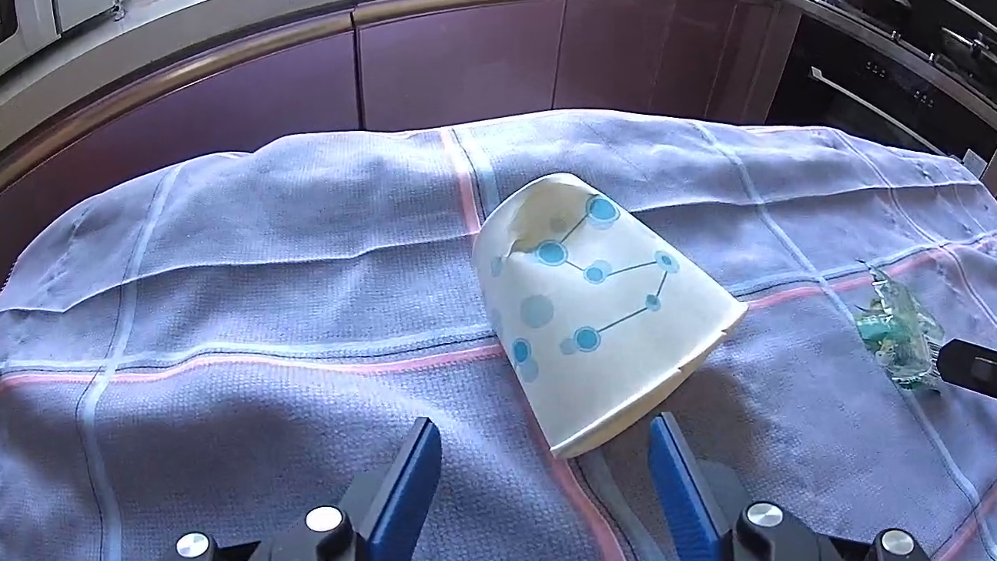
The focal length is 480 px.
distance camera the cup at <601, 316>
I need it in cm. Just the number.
13.7
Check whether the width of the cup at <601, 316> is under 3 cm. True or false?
false
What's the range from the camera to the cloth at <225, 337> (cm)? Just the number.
14.6
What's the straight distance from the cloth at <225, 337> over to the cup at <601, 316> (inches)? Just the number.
5.3
